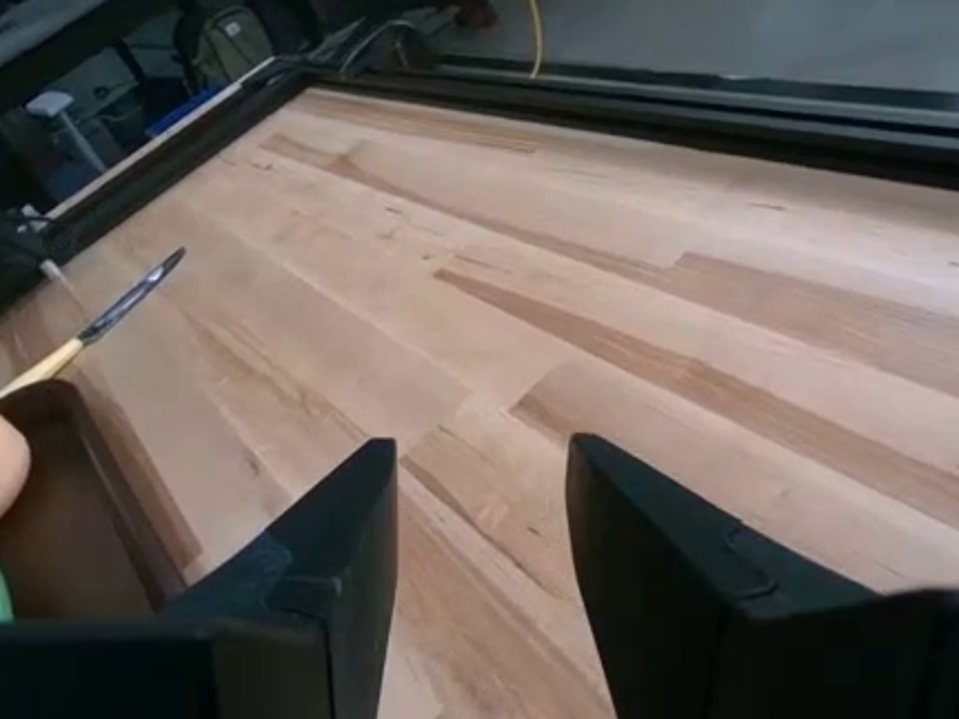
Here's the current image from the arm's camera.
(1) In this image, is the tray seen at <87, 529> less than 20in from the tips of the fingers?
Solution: Yes
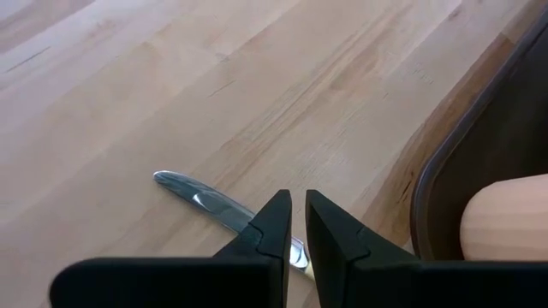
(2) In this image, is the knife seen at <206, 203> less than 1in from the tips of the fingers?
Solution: No
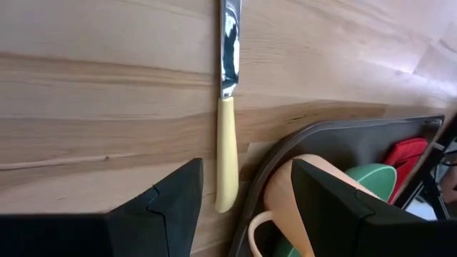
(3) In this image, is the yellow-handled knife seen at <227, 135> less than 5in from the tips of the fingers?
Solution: Yes
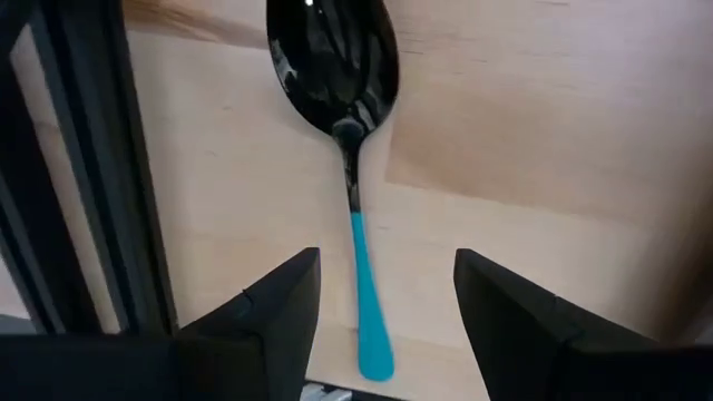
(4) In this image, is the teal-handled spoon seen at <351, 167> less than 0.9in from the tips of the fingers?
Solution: No
